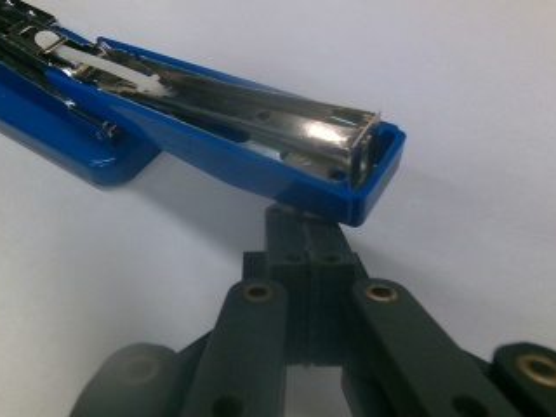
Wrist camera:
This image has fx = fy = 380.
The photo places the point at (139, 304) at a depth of 111 mm.
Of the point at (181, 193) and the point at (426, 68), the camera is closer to the point at (181, 193).
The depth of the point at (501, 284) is 116 mm.
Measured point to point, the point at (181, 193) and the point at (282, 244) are 63 mm apart.
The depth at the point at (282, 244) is 83 mm.
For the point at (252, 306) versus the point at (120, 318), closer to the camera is the point at (252, 306).
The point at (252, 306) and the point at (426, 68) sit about 152 mm from each other.
